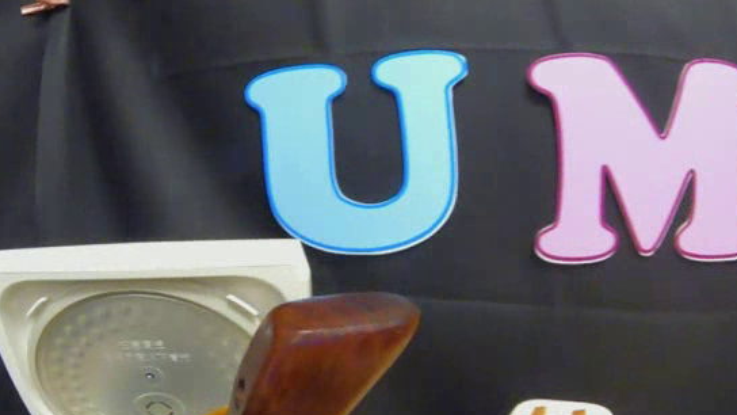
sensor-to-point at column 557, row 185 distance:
52 cm.
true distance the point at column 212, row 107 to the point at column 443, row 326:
49 cm.
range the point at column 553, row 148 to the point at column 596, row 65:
15 cm.
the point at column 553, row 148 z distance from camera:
52 cm.
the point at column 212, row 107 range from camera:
61 cm.
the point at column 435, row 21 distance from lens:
53 cm.
